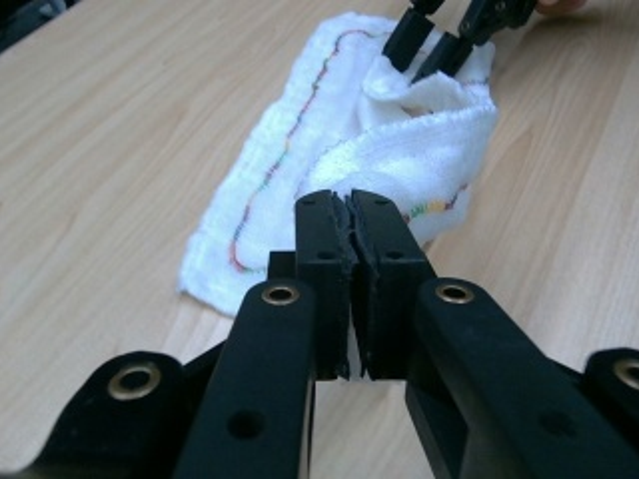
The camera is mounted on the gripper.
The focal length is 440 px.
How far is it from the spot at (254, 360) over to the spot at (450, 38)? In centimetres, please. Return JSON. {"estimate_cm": 27}
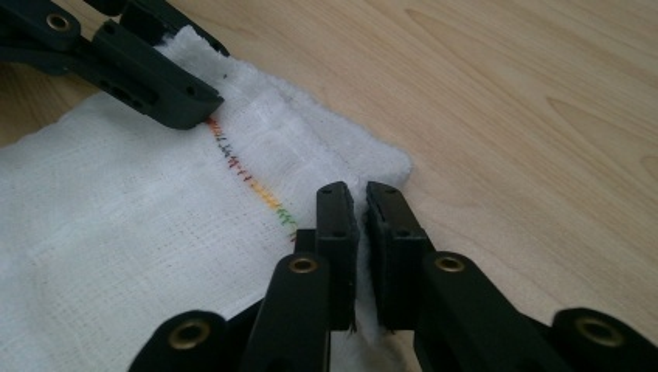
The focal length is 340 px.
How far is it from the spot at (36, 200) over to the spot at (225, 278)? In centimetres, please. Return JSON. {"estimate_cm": 6}
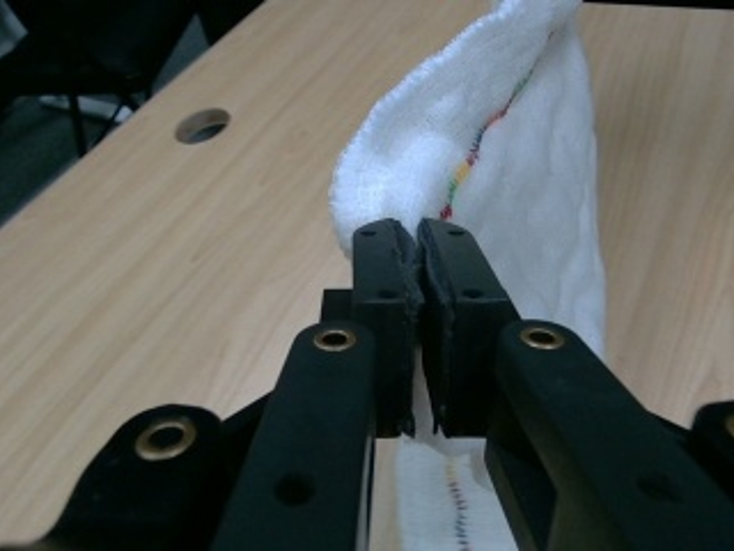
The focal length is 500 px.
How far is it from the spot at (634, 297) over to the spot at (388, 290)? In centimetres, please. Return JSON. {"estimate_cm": 21}
